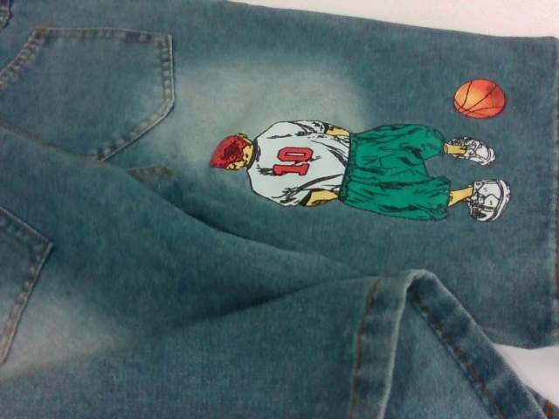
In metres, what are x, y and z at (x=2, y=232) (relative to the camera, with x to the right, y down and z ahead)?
(-0.152, 0.012, 0.286)

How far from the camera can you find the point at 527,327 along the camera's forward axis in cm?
22.7

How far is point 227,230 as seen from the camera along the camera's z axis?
0.908ft

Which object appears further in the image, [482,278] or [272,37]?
[272,37]

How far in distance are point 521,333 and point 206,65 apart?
23.7cm

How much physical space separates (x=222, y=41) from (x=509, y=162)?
7.61 inches

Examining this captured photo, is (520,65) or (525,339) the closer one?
(525,339)

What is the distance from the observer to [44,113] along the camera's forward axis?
0.339 meters

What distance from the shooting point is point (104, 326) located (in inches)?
10.09

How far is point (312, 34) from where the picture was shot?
0.337 metres

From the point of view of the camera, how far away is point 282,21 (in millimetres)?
349

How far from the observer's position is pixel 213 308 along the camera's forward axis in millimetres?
251

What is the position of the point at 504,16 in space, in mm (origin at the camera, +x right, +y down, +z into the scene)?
(133, -119, 326)

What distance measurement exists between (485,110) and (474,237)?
78 millimetres

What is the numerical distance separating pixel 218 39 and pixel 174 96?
0.052 metres

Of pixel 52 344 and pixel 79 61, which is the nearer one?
pixel 52 344

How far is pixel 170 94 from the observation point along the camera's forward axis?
33.1cm

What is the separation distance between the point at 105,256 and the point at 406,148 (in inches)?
6.53

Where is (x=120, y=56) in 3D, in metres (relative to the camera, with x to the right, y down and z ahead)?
(-0.110, -0.103, 0.354)

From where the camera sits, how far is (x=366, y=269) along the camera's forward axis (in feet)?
0.828

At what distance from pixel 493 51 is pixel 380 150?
93 millimetres
